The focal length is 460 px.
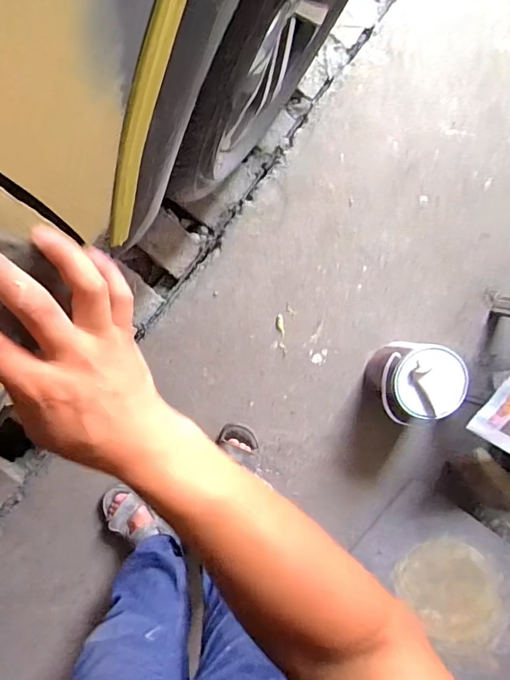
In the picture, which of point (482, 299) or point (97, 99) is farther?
point (482, 299)

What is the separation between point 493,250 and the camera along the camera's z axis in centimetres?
115.8

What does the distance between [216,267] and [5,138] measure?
34.30 inches

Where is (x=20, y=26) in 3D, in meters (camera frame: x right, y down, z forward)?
(-0.104, -0.136, 0.201)

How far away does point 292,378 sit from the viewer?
1.13m

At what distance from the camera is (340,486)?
117.1cm

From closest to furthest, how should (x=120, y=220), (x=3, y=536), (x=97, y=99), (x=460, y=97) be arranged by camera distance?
(x=97, y=99), (x=120, y=220), (x=3, y=536), (x=460, y=97)

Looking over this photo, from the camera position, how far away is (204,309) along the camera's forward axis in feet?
3.57

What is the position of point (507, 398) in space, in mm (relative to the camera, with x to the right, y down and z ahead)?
(472, 119, 936)

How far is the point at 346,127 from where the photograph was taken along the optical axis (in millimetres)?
1124

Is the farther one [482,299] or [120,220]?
[482,299]

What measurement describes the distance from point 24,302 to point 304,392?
3.091ft

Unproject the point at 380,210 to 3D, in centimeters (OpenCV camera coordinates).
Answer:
(28.4, -29.6, 115.3)

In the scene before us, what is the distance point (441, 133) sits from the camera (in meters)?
1.15

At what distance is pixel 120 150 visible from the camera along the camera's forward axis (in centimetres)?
37.8

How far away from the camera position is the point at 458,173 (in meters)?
1.16

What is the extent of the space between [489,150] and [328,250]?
43.2 cm

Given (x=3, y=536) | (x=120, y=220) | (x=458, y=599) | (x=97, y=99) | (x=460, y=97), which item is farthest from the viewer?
(x=460, y=97)

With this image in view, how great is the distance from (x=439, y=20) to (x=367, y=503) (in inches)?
45.16

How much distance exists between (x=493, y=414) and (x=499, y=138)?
0.67 metres

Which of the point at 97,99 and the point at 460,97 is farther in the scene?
the point at 460,97

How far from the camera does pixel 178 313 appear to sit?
108.6cm

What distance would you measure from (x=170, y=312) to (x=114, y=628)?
0.67 metres
